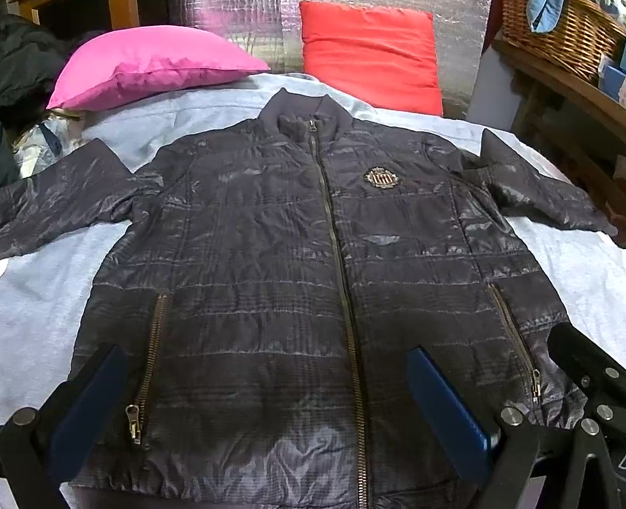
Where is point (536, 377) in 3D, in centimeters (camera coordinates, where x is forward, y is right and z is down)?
(23.6, 20.9, 11.0)

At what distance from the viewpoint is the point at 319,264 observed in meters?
0.33

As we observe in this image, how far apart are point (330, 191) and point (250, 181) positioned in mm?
106

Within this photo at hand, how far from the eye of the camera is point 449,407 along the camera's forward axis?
8.1cm

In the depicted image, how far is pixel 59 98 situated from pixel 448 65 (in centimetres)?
105.4

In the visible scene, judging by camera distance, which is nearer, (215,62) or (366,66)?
(215,62)

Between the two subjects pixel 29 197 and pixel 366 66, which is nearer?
pixel 29 197

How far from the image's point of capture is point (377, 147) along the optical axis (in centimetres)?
51.9

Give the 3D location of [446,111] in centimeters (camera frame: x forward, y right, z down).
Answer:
(99.7, 47.1, -48.2)

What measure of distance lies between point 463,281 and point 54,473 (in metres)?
0.36

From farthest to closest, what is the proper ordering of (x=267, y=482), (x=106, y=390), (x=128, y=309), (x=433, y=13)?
(x=433, y=13) → (x=128, y=309) → (x=267, y=482) → (x=106, y=390)

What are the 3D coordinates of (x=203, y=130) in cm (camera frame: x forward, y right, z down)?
(53.8, -19.1, -22.3)

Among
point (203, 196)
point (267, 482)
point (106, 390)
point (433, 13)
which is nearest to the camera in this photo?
point (106, 390)

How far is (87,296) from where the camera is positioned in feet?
0.93

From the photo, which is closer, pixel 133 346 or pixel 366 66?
pixel 133 346

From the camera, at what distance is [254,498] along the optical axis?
17.5 cm

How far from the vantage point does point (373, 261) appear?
0.34 metres

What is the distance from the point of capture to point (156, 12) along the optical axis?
75.9 cm

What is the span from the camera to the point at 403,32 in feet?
2.52

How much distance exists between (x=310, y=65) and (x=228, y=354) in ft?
2.69

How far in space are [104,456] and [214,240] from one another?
241 millimetres

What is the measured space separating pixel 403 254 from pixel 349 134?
28.5cm

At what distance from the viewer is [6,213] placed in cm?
33.6
